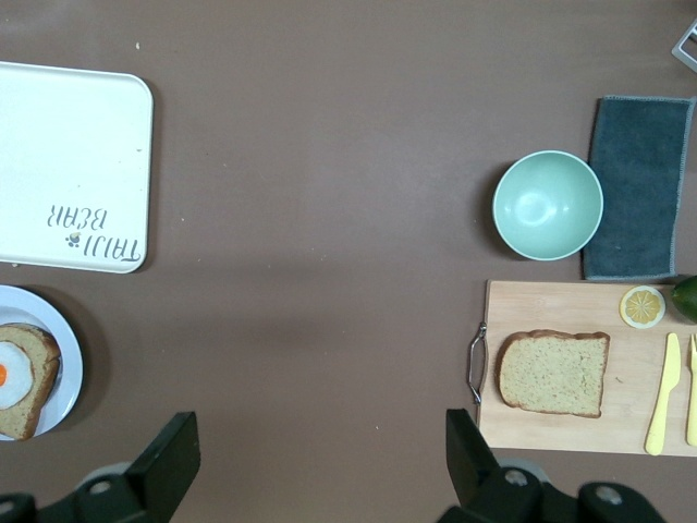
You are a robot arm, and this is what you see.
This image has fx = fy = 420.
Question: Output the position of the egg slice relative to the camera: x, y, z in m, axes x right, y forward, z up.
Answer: (-0.457, 0.569, -0.138)

